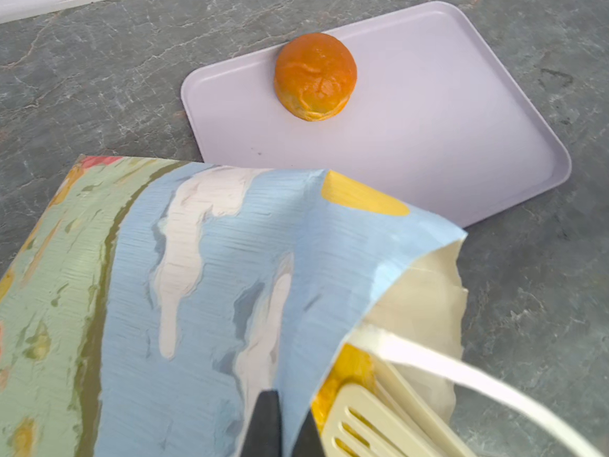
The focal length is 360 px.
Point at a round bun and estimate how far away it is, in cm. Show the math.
Location: (315, 64)
Opposite edges: (295, 115), (333, 37)
Apparent span = √((333 − 295)² + (115 − 37)²) = 87 px
Physical span ≈ 9.0 cm
Distance from the camera = focal length × physical span ÷ apparent span = 360 × 9.0 ÷ 87 = 37.2 cm
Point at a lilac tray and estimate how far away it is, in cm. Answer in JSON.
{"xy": [441, 134], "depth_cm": 40.5}
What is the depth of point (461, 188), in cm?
38.3
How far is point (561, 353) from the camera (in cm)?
33.0
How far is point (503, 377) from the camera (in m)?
0.320
